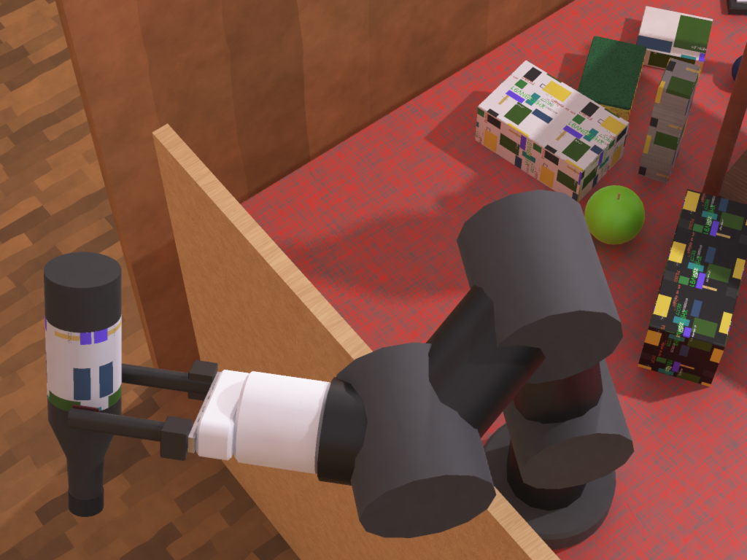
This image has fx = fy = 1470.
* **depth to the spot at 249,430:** 4 ft
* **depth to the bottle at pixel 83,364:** 4 ft
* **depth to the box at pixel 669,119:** 6 ft
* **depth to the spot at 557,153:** 6 ft
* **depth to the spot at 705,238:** 5 ft
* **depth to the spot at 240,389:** 4 ft
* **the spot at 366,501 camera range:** 4 ft
